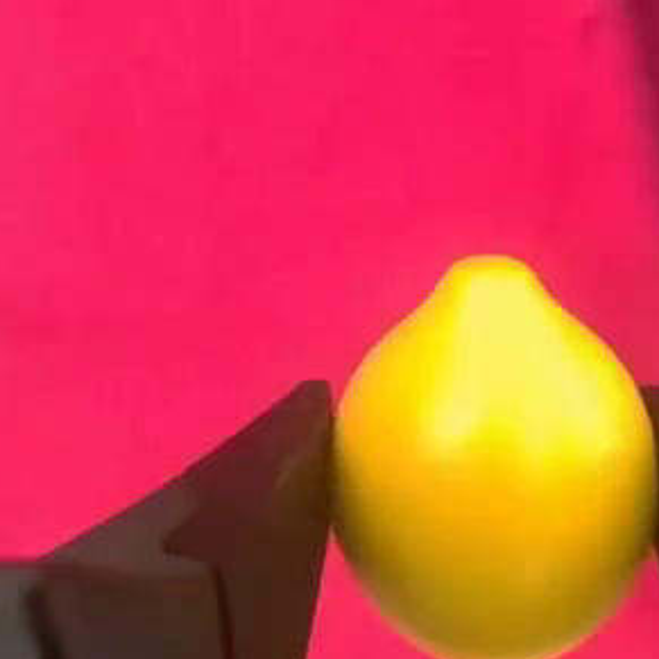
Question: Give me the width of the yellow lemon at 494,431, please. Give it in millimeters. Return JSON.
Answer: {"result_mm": 44}

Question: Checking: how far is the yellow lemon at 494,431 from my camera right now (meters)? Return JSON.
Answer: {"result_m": 0.083}

